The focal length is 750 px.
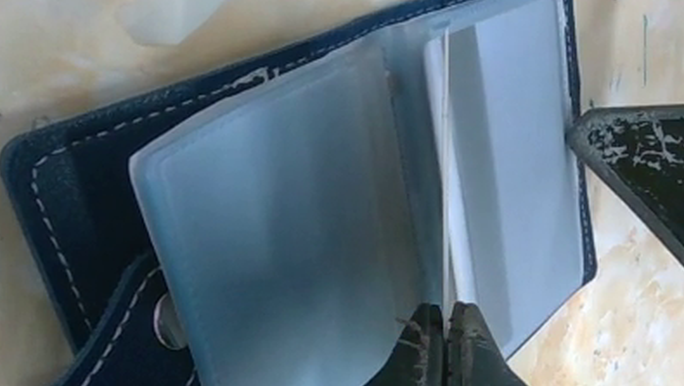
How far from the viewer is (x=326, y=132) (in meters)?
0.14

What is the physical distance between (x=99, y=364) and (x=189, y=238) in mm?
23

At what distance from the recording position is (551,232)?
0.21 metres

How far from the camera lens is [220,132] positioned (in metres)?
0.13

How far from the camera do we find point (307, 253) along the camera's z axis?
14.3 centimetres

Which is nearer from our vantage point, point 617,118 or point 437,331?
point 437,331

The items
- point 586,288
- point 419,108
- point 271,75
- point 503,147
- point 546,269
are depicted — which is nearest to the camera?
point 271,75

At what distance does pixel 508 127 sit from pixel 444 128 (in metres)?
0.03

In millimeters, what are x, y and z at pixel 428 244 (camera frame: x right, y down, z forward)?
(20, 12, 171)

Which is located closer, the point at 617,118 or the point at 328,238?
the point at 328,238

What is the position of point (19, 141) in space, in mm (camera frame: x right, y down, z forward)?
(-46, -7, 116)

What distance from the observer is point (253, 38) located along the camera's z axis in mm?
143

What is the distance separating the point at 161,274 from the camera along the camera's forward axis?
0.12 m

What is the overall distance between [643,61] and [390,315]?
14.9 centimetres

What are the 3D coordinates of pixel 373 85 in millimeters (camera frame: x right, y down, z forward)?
(7, -22, 155)

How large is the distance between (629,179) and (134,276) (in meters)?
0.13

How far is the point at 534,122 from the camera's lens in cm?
19.6

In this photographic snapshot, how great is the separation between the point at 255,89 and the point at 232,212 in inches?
0.88

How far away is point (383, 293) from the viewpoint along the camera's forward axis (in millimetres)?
161

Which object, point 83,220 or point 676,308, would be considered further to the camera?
point 676,308

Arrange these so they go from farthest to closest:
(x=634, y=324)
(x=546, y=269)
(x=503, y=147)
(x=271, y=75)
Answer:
(x=634, y=324) > (x=546, y=269) > (x=503, y=147) > (x=271, y=75)

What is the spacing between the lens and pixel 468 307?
140 mm

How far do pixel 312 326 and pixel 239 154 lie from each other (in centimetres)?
3.8
